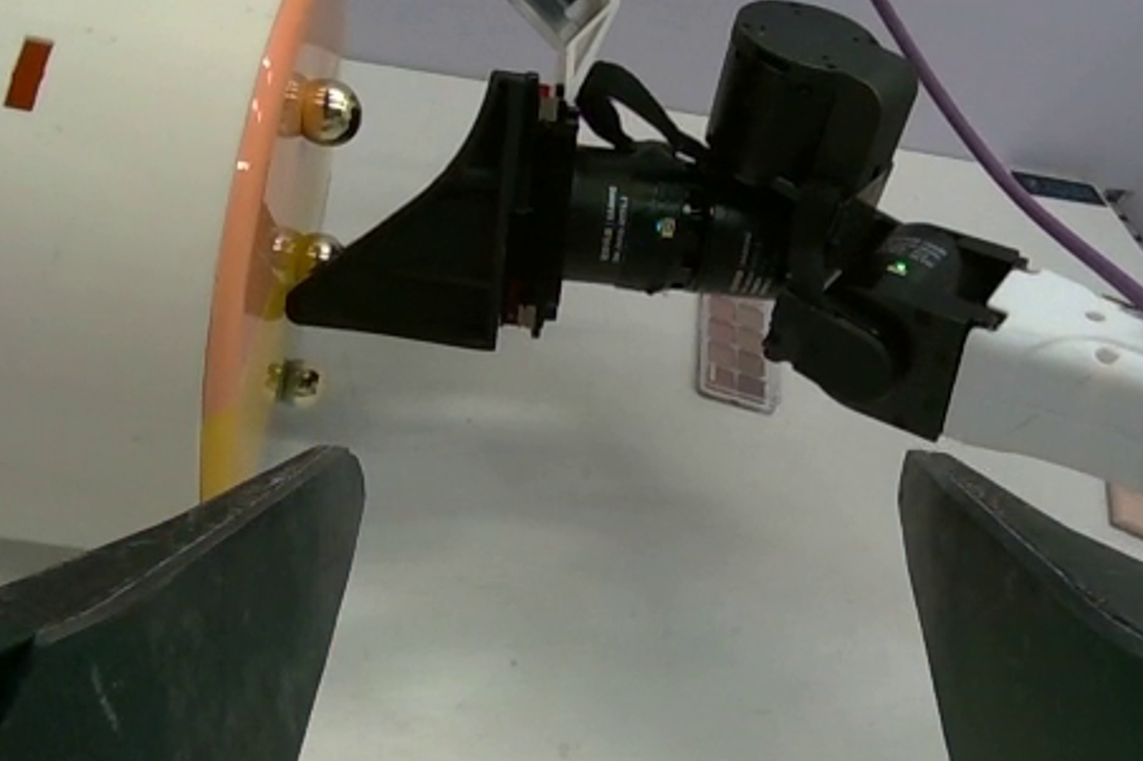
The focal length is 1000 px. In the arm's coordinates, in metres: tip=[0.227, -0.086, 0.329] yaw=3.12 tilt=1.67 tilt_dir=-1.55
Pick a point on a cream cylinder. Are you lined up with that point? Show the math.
Cream cylinder: pixel (99, 195)
Where the gripper would land if lowered straight down: below the image
Offset right in the image: about -0.130 m
Offset up in the image: about 0.139 m
Image right, in the arm's axes = (cos(yaw), sin(yaw)) = (cos(3.12), sin(3.12)) = (-1.000, 0.022)
Image up, in the arm's axes = (-sin(yaw), cos(yaw)) = (-0.022, -1.000)
Move = offset right * image right + offset up * image up = -0.130 * (-1.000, 0.022) + 0.139 * (-0.022, -1.000) = (0.127, -0.142) m
Goal = tip + move = (0.227, -0.086) + (0.127, -0.142) = (0.354, -0.228) m
Length of the move = sqrt(0.127^2 + (-0.142)^2) = 0.191 m
Lined up (within 0.02 m)? 0.191 >= 0.02, so no
